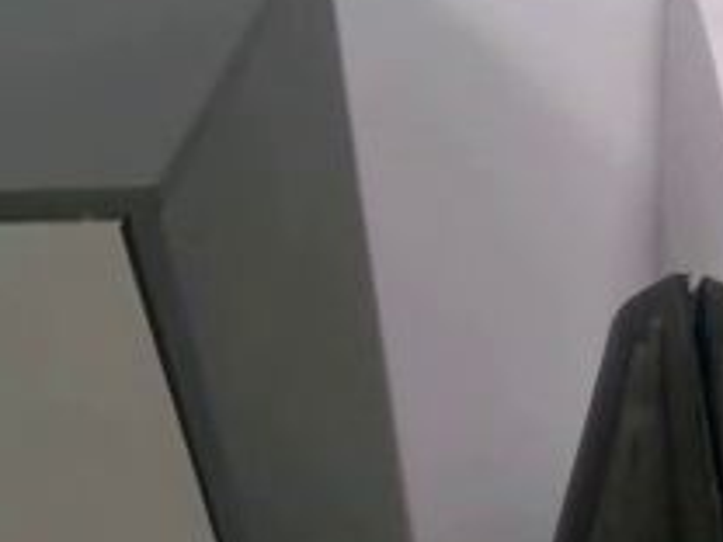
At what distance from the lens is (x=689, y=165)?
13.42 inches

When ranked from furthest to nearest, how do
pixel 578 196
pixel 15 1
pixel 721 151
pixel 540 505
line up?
pixel 540 505, pixel 578 196, pixel 15 1, pixel 721 151

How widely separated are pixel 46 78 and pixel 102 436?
9.1 cm

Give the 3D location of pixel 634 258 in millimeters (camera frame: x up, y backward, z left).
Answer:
(6, -469, -115)

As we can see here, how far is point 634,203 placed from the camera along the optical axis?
0.453 metres

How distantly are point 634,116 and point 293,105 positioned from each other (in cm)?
13.8

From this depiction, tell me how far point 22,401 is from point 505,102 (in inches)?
8.57

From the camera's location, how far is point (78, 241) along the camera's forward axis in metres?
0.267

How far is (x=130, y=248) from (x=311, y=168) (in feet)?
0.433

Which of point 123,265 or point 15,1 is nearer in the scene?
point 123,265

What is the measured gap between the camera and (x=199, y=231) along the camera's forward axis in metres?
0.288

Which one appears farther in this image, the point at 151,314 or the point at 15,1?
the point at 15,1

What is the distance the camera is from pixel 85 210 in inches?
10.41

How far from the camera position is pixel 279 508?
1.158 feet

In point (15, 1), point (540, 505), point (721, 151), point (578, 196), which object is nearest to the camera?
point (721, 151)

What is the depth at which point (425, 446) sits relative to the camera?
548mm

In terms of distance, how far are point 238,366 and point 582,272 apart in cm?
20.7

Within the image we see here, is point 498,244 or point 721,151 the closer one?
point 721,151

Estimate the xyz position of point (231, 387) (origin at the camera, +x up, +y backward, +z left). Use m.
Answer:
(-0.031, -0.310, 0.033)

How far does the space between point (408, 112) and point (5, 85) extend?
0.571ft

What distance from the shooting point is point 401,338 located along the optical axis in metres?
0.511

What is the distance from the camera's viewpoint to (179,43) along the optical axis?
32.0cm

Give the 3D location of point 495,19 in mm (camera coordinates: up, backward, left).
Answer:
(91, -419, -50)
